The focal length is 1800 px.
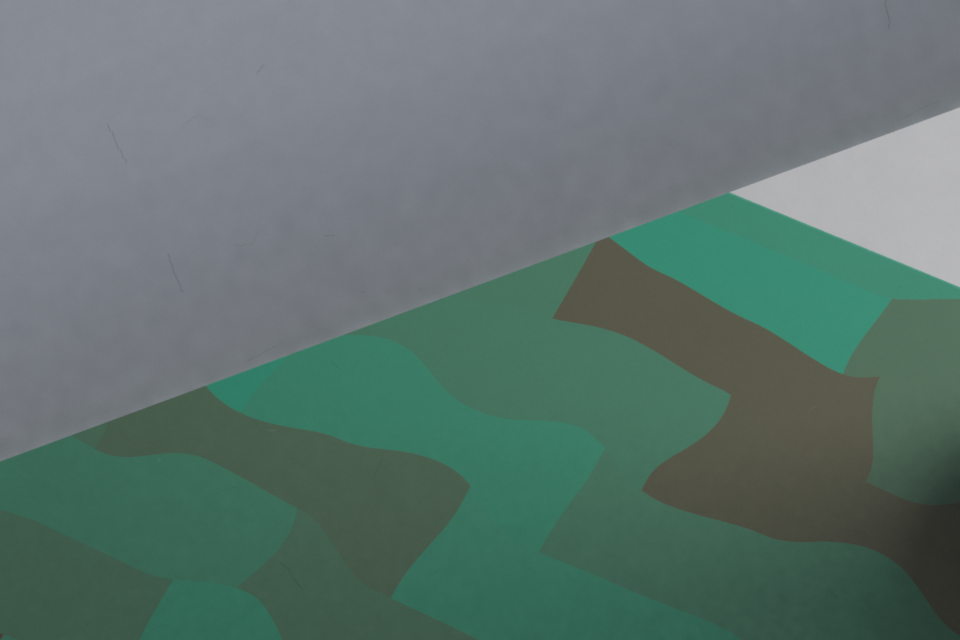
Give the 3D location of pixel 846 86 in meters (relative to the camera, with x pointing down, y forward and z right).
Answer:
(-0.028, 0.218, 0.045)

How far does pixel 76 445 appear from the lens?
61.9 cm

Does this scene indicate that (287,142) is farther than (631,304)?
No

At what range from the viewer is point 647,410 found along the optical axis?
2.040 ft

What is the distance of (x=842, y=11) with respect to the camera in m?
0.210

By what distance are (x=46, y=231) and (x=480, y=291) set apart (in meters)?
0.435

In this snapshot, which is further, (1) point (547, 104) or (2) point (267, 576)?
(2) point (267, 576)

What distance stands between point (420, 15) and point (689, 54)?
0.105 ft

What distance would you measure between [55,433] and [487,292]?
410mm

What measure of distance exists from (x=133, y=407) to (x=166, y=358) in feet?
0.055

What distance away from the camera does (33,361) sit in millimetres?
221

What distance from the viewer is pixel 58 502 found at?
60.9cm

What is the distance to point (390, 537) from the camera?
23.68 inches

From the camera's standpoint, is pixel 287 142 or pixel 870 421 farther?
pixel 870 421

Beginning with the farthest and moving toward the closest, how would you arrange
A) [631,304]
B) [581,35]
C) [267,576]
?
[631,304]
[267,576]
[581,35]

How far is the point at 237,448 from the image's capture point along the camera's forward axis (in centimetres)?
61.8

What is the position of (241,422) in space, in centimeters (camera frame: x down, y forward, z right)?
(3.6, 62.2, -8.3)

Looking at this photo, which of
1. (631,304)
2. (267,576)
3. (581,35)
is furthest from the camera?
(631,304)

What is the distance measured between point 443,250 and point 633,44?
0.035 m

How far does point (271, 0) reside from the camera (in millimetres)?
210

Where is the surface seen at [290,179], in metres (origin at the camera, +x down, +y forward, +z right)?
(-0.017, 0.213, -0.022)

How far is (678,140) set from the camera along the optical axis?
21.9cm

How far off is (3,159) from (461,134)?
5.4cm
